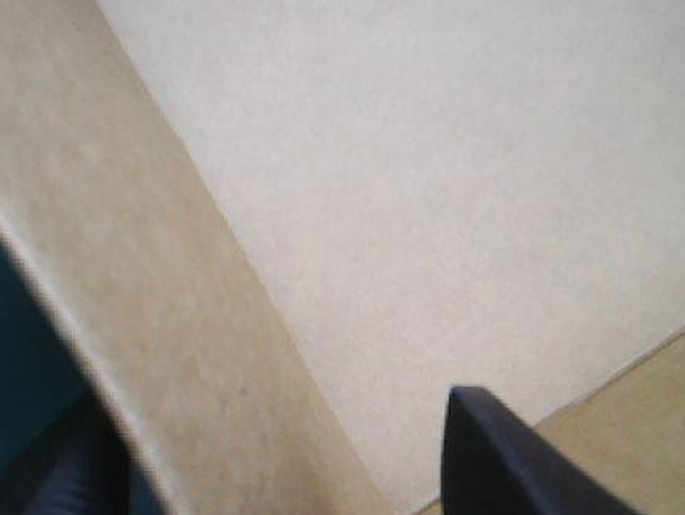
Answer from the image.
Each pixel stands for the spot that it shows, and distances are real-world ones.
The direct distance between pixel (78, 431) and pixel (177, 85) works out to 4.2 inches.
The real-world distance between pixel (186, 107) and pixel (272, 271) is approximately 1.8 inches.
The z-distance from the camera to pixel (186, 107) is 7.2 inches.
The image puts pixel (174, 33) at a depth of 7.1 inches.
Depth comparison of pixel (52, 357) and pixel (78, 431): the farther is pixel (52, 357).
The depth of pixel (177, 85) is 7.2 inches.
